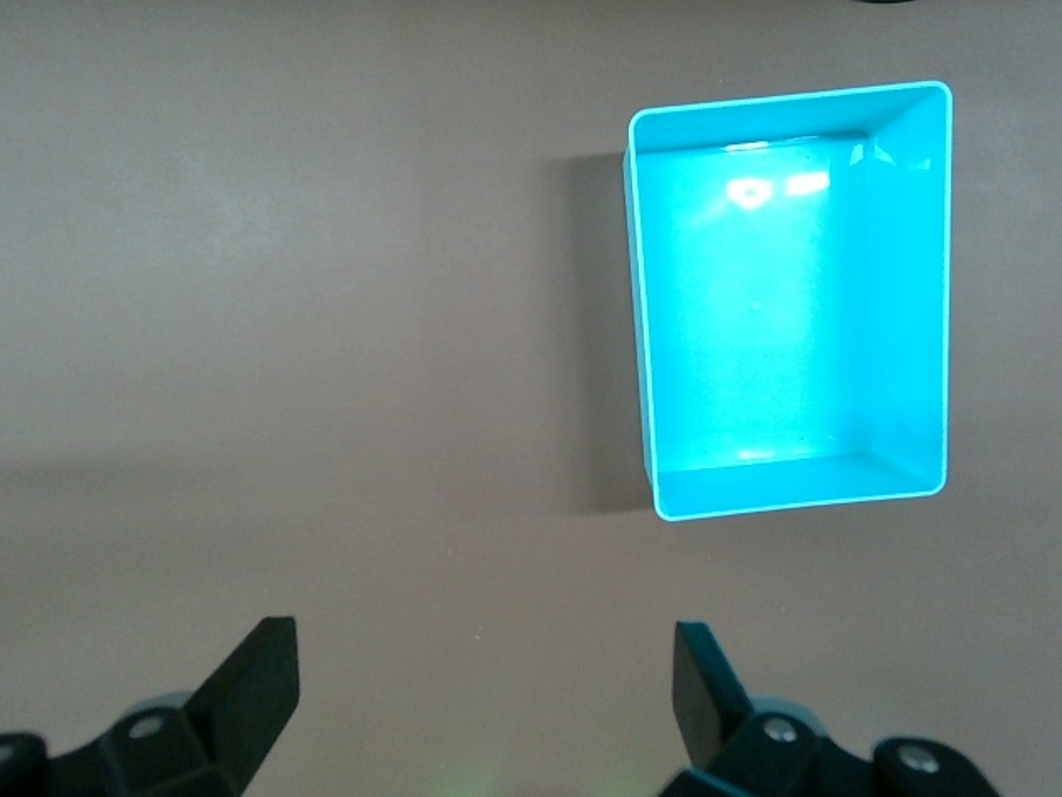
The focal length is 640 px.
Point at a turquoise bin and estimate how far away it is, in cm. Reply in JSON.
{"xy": [790, 216], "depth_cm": 58.4}
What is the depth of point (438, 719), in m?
0.67
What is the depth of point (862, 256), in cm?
59.1
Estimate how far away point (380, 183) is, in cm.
57.5
